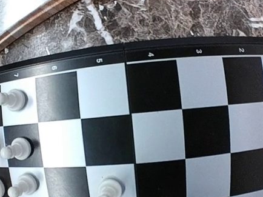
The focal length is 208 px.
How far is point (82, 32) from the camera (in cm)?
14.8
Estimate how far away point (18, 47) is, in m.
0.154
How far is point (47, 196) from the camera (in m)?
0.137
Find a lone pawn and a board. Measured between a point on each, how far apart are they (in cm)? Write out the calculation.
Lone pawn: at (109, 191), depth ~ 12.9 cm
Board: at (204, 135), depth ~ 12.4 cm
Difference in the image plane ~ 7.0 cm
Depth difference = 12.9 - 12.4 = 0.5 cm
Total distance = sqrt(difference in the image plane**2 + depth difference**2) = sqrt(7.0**2 + 0.5**2) = 7.0 cm
